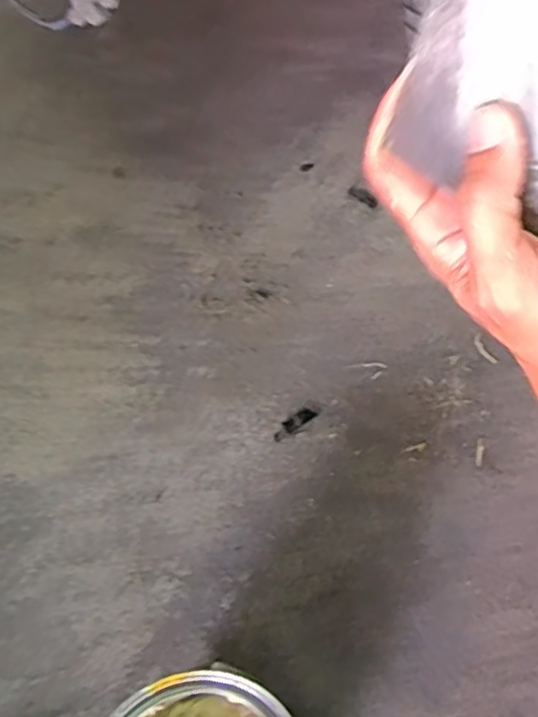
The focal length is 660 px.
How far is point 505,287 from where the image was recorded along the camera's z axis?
24.1 cm

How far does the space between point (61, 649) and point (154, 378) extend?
31.6 cm

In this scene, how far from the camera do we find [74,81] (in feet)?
3.839

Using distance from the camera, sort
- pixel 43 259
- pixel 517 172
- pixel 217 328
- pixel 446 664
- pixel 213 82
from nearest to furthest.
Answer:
pixel 517 172
pixel 446 664
pixel 217 328
pixel 43 259
pixel 213 82

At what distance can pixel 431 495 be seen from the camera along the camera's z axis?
697 millimetres

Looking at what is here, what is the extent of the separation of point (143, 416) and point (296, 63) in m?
0.723

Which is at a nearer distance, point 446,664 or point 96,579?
point 446,664

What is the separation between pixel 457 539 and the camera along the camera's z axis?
665 mm

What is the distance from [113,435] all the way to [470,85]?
1.989ft

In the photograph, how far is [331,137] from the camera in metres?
1.067

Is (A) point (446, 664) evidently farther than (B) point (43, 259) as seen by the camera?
No

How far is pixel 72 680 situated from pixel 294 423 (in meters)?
0.346

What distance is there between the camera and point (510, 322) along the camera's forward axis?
252 mm

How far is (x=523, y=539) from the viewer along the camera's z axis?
661 millimetres

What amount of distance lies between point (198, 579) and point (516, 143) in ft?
1.790

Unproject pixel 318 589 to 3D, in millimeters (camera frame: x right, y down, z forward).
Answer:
(50, 235, 647)

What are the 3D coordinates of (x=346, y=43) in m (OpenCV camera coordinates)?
(0.139, -0.543, 1.197)

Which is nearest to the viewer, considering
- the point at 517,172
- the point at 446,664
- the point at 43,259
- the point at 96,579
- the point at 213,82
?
the point at 517,172

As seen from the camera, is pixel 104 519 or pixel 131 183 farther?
pixel 131 183

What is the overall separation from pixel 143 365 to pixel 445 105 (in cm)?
61.9

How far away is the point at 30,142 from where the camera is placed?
3.504ft

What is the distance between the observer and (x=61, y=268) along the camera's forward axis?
929 mm

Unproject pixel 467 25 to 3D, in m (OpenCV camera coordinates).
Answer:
(0.070, -0.115, 0.235)
